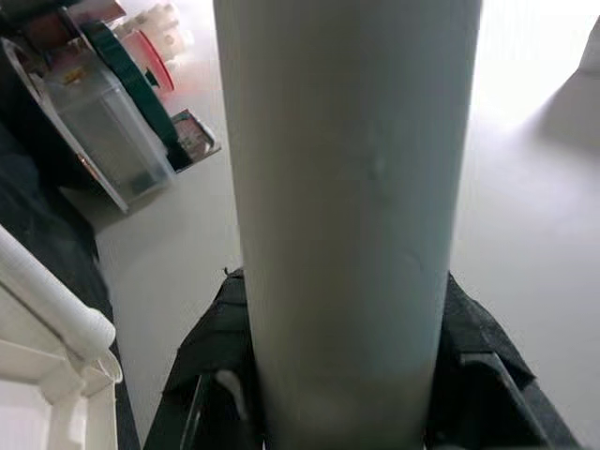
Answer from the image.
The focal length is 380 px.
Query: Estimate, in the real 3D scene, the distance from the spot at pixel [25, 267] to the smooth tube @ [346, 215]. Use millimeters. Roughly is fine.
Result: 381 millimetres
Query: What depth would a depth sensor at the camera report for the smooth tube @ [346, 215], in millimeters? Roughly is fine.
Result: 53 millimetres
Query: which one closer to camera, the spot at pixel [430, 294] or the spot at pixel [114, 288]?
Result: the spot at pixel [430, 294]
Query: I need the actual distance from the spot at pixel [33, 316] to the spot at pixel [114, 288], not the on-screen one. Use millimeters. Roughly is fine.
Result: 431 millimetres
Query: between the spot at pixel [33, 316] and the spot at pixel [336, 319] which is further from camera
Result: the spot at pixel [33, 316]
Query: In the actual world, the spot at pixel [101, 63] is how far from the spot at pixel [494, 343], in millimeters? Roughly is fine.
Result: 881 millimetres
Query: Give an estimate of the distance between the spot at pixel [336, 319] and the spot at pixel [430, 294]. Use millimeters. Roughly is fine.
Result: 15 millimetres
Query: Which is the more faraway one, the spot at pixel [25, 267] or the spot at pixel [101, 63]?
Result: the spot at pixel [101, 63]
